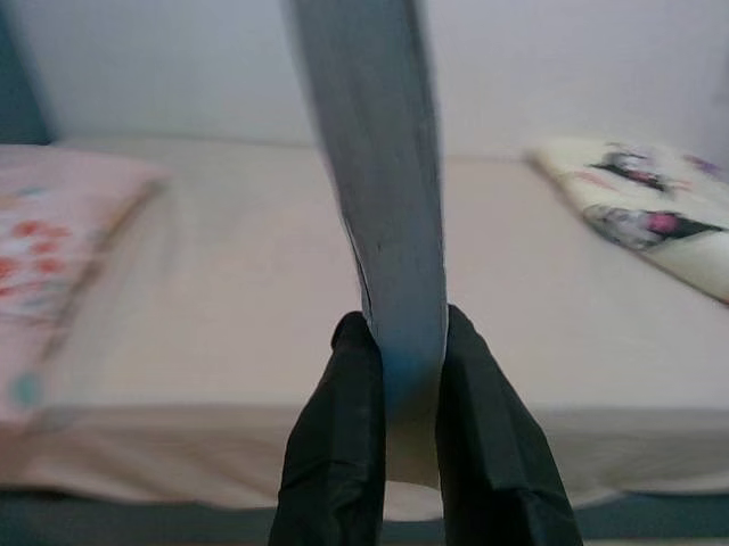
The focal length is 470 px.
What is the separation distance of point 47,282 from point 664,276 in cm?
106.9

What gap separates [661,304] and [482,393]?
0.929 meters

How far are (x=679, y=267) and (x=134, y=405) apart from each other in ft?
3.193

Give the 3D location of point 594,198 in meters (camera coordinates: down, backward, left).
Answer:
(-0.161, -1.028, -0.496)

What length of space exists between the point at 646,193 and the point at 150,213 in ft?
3.678

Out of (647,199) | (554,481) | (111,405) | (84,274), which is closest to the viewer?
(554,481)

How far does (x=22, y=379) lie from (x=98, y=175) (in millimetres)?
441

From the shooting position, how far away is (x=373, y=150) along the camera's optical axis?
6.5 centimetres

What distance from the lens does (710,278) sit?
869 millimetres

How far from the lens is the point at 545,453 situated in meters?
0.064

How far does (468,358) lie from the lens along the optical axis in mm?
71

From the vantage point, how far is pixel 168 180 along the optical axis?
41.80 inches

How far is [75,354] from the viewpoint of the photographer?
0.657 m

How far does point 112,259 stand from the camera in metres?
0.843

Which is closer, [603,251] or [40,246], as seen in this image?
[40,246]

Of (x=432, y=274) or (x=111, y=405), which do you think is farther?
(x=111, y=405)

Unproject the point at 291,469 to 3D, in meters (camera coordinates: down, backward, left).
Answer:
(0.027, -0.064, 0.011)

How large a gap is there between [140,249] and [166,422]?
0.386 m

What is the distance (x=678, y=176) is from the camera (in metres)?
1.197

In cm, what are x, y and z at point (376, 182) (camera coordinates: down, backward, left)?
(-1.3, -6.6, -0.1)

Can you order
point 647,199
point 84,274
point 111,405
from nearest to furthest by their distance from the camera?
point 111,405
point 84,274
point 647,199

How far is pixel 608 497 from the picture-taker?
2.347 ft
